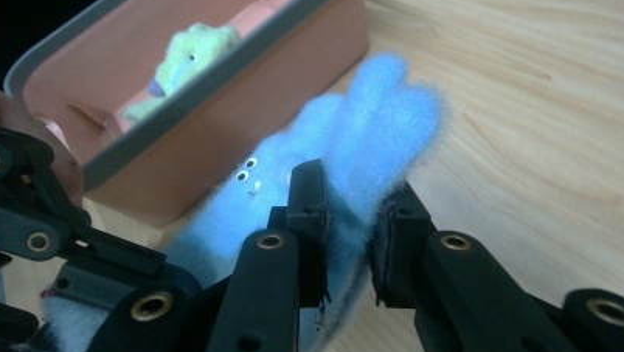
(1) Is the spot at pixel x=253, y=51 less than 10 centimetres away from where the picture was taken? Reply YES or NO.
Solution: NO
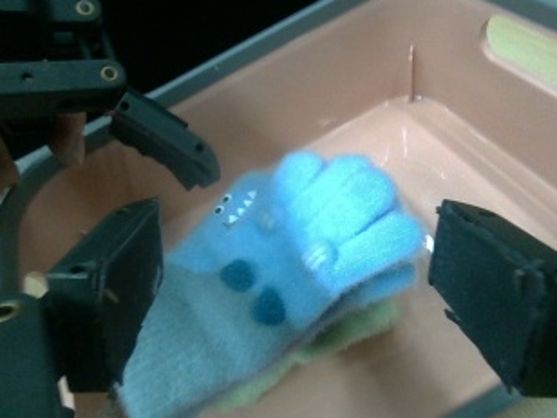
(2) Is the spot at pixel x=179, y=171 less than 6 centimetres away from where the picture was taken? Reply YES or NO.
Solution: NO
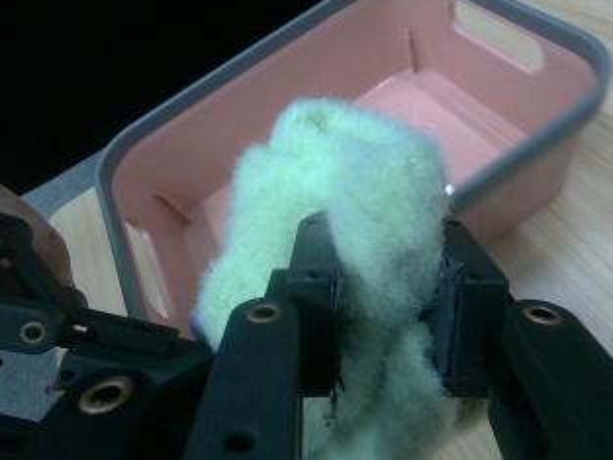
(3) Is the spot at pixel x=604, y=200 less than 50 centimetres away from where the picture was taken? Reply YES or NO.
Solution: YES
